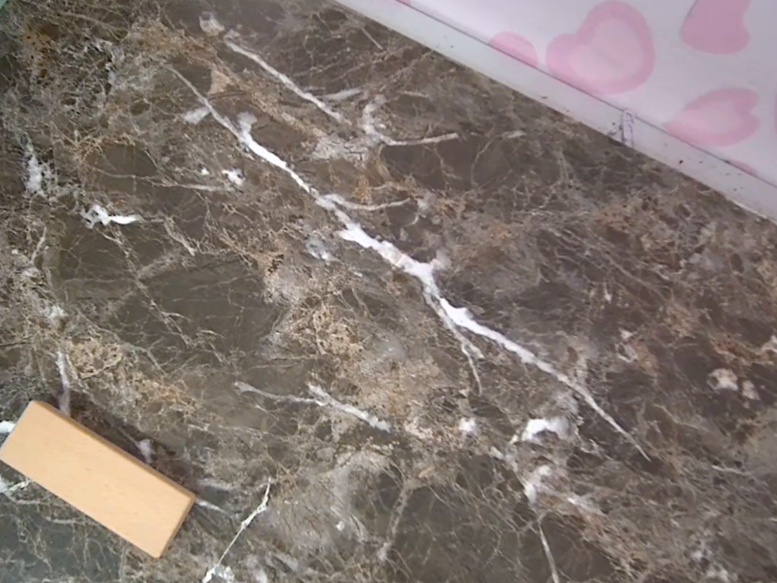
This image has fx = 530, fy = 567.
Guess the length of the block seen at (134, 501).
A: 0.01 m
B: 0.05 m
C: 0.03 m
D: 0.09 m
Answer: D
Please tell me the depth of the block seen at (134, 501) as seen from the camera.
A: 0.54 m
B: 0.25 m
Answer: B
